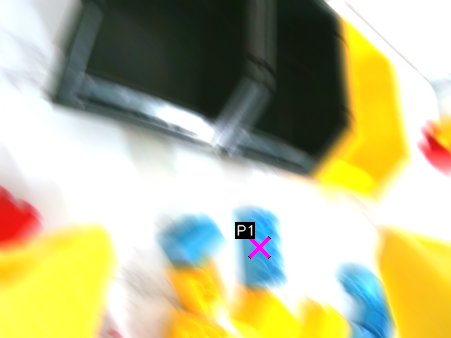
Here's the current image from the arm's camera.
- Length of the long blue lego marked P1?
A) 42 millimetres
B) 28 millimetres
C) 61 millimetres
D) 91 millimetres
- C
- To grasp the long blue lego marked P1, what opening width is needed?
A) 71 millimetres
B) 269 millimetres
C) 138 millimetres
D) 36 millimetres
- D
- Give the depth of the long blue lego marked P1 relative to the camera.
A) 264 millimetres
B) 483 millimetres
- A
